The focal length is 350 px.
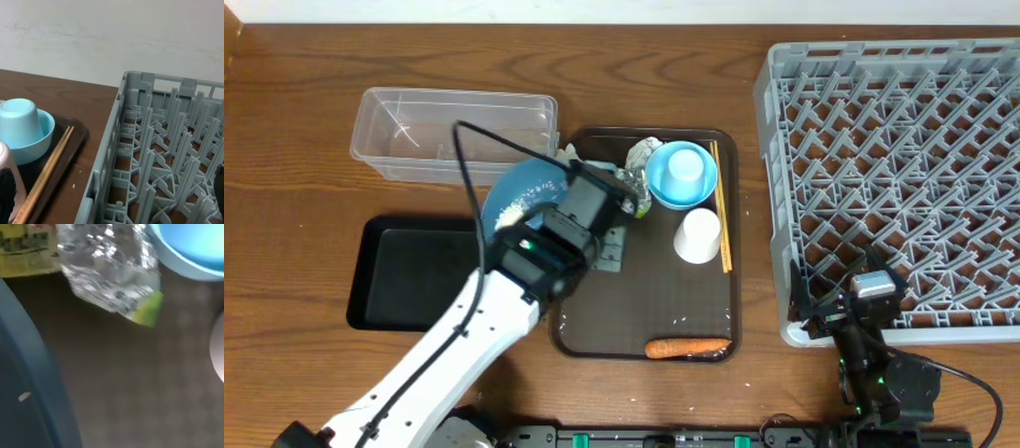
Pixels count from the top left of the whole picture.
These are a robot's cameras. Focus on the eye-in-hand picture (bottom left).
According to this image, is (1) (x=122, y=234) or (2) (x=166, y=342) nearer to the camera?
(1) (x=122, y=234)

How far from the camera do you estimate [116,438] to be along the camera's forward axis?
246 mm

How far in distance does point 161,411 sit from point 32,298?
124mm

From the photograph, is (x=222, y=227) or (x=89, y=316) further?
(x=89, y=316)

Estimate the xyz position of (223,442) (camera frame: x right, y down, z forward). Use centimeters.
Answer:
(8.1, 7.8, 25.9)

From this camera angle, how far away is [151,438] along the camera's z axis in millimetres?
250

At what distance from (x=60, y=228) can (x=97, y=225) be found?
0.082 ft

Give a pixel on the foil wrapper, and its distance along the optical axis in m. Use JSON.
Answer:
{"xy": [96, 244], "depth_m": 0.235}

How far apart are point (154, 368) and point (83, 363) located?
0.051 metres

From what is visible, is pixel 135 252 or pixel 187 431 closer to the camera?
pixel 135 252

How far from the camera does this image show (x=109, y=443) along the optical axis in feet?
0.803

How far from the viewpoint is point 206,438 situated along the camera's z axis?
258 millimetres

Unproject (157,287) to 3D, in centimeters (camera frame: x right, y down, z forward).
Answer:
(2.7, -2.9, 22.0)

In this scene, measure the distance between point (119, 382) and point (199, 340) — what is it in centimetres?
6.8

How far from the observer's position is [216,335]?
0.263m

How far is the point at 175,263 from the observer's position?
24.0cm

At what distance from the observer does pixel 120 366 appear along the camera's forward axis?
25.5 centimetres

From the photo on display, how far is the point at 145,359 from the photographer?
259mm
